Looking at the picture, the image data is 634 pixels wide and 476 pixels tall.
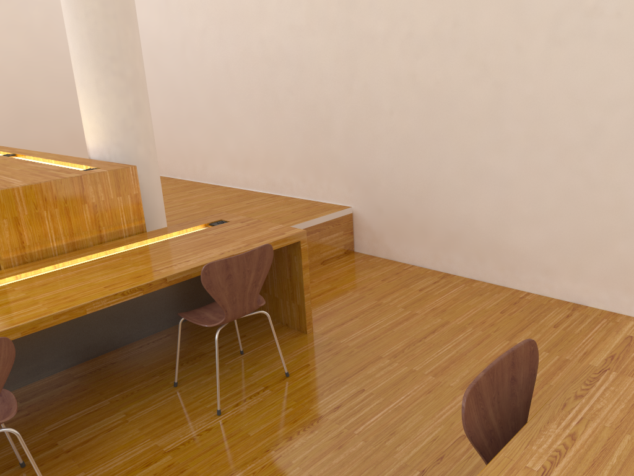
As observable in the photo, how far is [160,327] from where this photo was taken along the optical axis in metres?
3.27

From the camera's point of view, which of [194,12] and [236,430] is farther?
[194,12]

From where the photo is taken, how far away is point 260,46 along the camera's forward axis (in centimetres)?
470

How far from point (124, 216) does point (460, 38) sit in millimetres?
2287

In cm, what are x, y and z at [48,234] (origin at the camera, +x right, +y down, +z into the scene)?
(-136, -2, 278)

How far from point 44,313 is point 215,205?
2724 mm

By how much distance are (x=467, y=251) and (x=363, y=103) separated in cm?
133

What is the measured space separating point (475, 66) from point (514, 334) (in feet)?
5.38

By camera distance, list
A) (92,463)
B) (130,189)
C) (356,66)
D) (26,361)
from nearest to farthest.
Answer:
(92,463)
(26,361)
(130,189)
(356,66)

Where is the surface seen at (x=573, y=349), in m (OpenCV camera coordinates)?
(1.30, 0.56, 2.78)

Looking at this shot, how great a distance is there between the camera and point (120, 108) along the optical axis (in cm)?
338

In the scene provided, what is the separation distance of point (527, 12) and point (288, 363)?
235 centimetres

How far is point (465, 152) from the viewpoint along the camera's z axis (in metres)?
3.58

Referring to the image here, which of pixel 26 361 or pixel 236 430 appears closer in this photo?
pixel 236 430

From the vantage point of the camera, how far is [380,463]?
2.06m

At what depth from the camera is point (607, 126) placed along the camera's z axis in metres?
2.95

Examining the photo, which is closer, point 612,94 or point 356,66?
point 612,94

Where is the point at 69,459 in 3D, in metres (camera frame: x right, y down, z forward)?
(-0.99, 0.88, 2.19)

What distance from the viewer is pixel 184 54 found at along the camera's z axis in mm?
5518

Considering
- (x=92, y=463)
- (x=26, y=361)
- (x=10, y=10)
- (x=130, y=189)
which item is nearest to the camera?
(x=92, y=463)

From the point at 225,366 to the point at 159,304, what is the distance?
2.21ft

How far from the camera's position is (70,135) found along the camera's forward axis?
6.31 metres

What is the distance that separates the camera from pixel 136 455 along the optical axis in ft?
7.18
